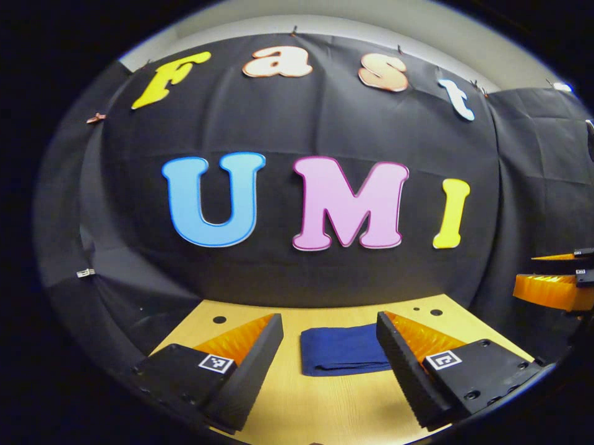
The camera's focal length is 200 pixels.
Quick one: depth of the blue jeans seen at (343, 350)? [mm] No need to be exact. Answer in a sentence. Answer: The blue jeans seen at (343, 350) has a depth from the camera of 436 millimeters.
For this image, determine the depth of the spot at (448, 258). [mm] No need to be exact. Answer in a sentence. Answer: From the lens, the spot at (448, 258) is about 585 millimeters away.
Going by depth from the camera, is the spot at (275, 271) the nearer one relative to the spot at (403, 358)? Reply YES or NO. Answer: NO
What margin of depth does the spot at (286, 301) have over the spot at (267, 192)? [mm] No need to be exact. Answer in a sentence. Answer: The spot at (286, 301) is more remote from the camera than the spot at (267, 192) by 129 millimeters.
Please give distance of the blue jeans seen at (343, 350) from the spot at (437, 132). [mm] No need to be exact. Answer in a sentence. Answer: The blue jeans seen at (343, 350) and the spot at (437, 132) are 833 millimeters apart.
Tell me the distance from the viewpoint to the spot at (437, 132). [mm] No need to be exact. Answer in a sentence. Answer: From where the picture was taken, the spot at (437, 132) is about 472 millimeters away.
What is the distance between the camera and the spot at (189, 131)? [mm] No need to be exact. Answer in a sentence. Answer: The estimated depth of the spot at (189, 131) from the camera is 498 millimeters.
